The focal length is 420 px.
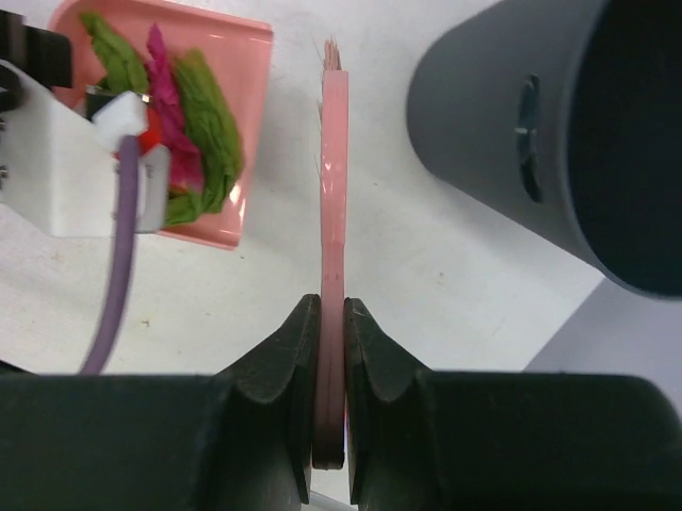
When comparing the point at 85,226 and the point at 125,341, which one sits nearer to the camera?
the point at 85,226

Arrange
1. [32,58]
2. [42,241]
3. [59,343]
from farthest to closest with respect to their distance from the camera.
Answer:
[59,343] > [42,241] > [32,58]

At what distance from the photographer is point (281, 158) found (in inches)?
15.47

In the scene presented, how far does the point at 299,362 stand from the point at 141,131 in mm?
111

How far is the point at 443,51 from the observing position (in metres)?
0.332

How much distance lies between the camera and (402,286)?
0.462 metres

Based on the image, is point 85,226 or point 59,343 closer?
point 85,226

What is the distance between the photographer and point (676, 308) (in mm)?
459

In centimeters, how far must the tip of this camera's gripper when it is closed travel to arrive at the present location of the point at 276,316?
30.6

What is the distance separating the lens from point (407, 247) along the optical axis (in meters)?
0.447

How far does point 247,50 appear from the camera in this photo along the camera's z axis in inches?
10.11

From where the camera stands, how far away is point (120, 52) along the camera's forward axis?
0.234 meters

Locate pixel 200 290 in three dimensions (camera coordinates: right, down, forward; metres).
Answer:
(-0.138, 0.036, 0.420)

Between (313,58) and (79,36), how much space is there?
185 millimetres

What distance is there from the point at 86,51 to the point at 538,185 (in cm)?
27.3

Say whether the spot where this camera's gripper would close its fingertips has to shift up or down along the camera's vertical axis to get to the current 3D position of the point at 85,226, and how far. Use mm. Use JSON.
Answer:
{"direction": "up", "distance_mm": 30}

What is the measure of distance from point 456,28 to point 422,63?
0.132ft

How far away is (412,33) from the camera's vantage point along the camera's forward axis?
14.89 inches

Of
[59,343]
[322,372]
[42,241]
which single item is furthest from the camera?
[59,343]

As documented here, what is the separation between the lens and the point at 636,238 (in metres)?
0.252

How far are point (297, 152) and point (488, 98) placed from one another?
0.646 feet

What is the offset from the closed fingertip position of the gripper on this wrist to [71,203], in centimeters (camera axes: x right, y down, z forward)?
(-10.0, -3.8, 1.2)

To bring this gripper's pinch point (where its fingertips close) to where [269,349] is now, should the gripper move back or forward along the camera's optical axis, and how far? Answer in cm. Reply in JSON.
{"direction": "back", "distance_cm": 5.7}

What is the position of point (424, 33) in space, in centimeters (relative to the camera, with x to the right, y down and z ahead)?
(7.8, -20.1, 38.0)

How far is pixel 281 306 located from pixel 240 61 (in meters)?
0.254

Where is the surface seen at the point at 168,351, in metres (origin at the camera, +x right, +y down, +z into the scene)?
(-0.177, 0.102, 0.436)

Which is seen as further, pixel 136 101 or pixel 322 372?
pixel 136 101
